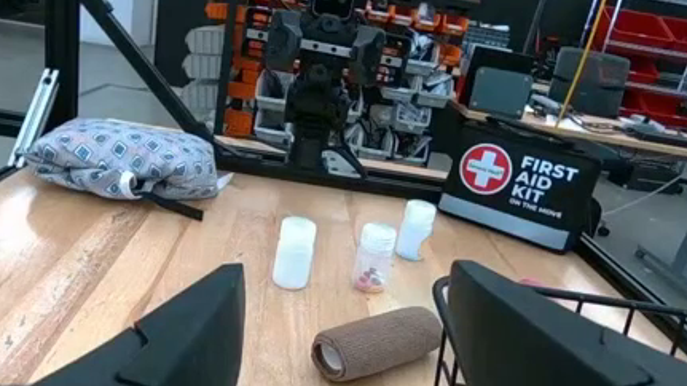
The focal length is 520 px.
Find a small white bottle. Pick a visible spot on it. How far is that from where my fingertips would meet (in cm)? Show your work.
Where the fingertips would meet: pixel (345, 282), depth ≈ 10.9 cm
Small white bottle: pixel (418, 214), depth ≈ 56.8 cm
Forward = object depth - fingertip depth = 56.8 - 10.9 = 45.9 cm
Right of the fingertips ≈ 12.5 cm
Down from the fingertips ≈ 0.4 cm
Distance = sqrt(forward^2 + right^2 + down^2) = sqrt(45.9^2 + 12.5^2 + 0.4^2) = 47.6 cm
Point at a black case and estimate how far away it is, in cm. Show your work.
Position in the image: (525, 192)
Edge pixels: (506, 232), (541, 132)
Span in pixels = sqrt((541 - 506)^2 + (232 - 132)^2) = 106 px
Physical span ≈ 13.3 cm
Distance from the camera = focal length * physical span / span in pixels = 520 * 13.3 / 106 = 65.2 cm
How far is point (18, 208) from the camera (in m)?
0.541
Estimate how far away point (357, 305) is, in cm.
46.7
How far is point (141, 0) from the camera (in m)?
4.684
